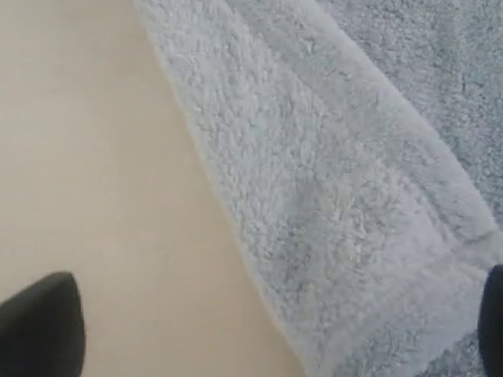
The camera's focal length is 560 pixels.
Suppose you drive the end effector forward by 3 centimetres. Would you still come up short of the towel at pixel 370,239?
Yep
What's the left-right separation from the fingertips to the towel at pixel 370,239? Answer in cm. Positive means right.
2.9
